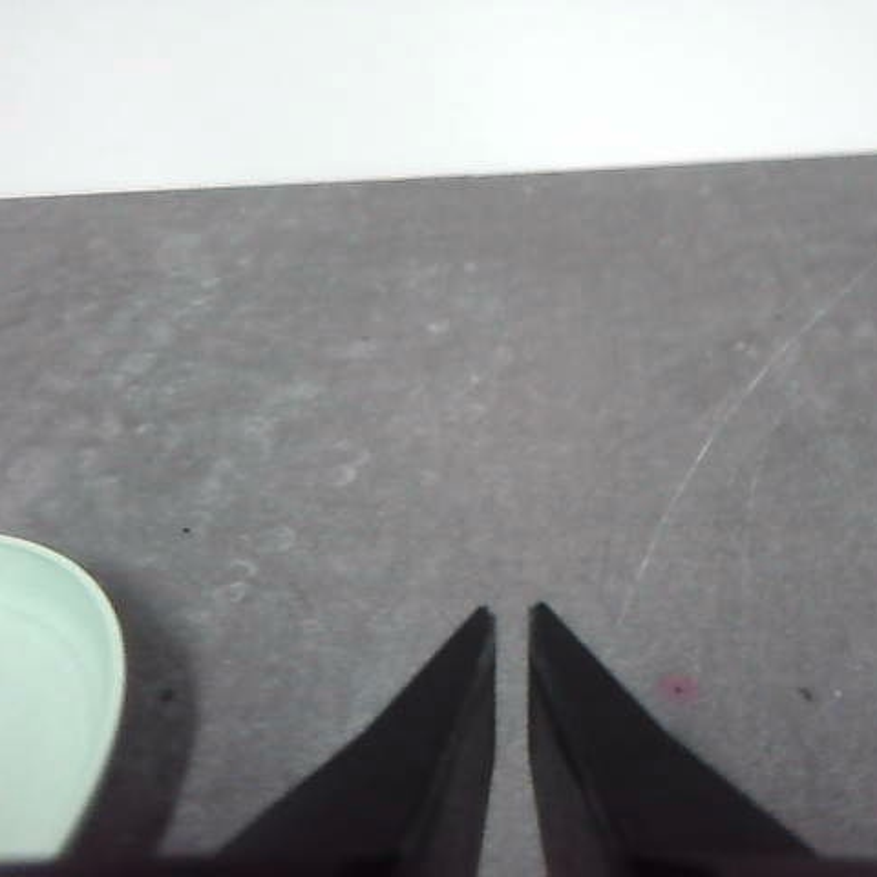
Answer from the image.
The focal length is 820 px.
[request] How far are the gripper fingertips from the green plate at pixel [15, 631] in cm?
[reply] 23.0
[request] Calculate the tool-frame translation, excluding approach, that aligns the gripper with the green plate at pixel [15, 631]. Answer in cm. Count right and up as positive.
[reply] (-16.6, -9.0)
